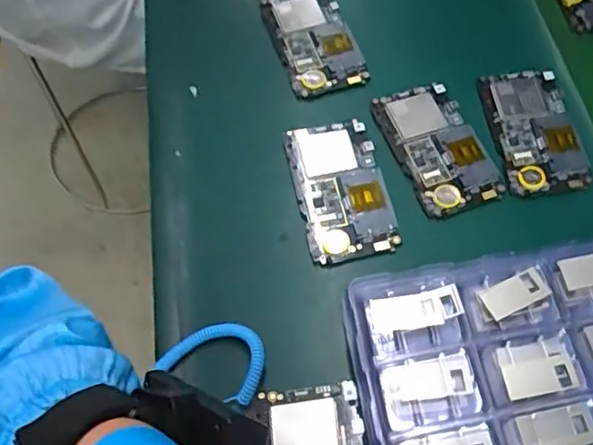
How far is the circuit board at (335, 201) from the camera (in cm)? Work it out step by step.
Endpoints: (326, 125), (358, 257)
Real span ≈ 10.4 cm
Span in the image = √((358 − 326)² + (257 − 125)²) = 136 px
Focal length ≈ 610 px
Depth = focal length × real span / span in the image = 610 × 10.4 / 136 = 46.6 cm
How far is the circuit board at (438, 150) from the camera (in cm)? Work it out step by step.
Endpoints: (406, 90), (470, 207)
Real span ≈ 10.6 cm
Span in the image = √((470 − 406)² + (207 − 90)²) = 133 px
Depth = focal length × real span / span in the image = 610 × 10.6 / 133 = 48.6 cm
